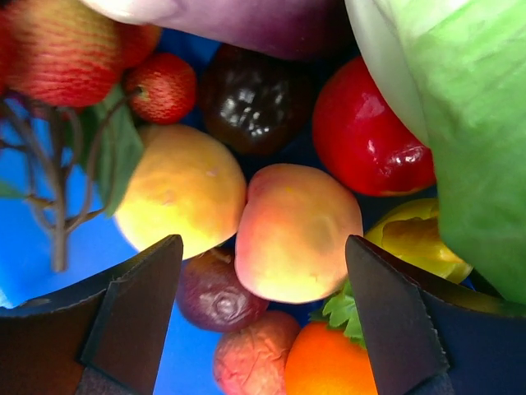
**Going from the green cabbage located at column 460, row 107 to the glossy blackish fruit located at column 256, row 99, what are the camera-frame left/right, up/down and forward/back distances? [centimeters]**
Left: 5.3 centimeters, then up: 2.8 centimeters, then forward: 8.3 centimeters

**Which horizontal direction in the frame leads the yellow-orange fruit located at column 181, row 187 to the peach-coloured fruit located at column 297, row 232?**
Right

**Out of reach or not: with a 5 centimeters straight-line reach from the fingertips, is the food out of reach?**
Yes

